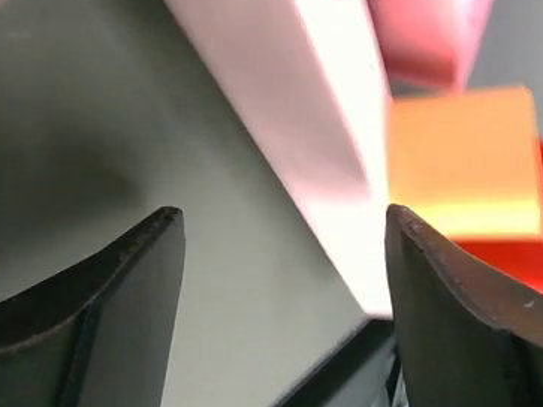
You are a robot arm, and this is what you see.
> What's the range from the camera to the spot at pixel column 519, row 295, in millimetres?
89 millimetres
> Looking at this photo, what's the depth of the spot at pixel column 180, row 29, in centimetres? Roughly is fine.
13 centimetres
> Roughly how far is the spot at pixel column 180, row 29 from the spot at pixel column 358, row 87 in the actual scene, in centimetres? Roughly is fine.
5 centimetres
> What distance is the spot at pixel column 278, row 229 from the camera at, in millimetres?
210 millimetres
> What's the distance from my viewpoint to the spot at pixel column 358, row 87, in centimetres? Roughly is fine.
15 centimetres
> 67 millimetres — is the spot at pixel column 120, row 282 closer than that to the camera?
no
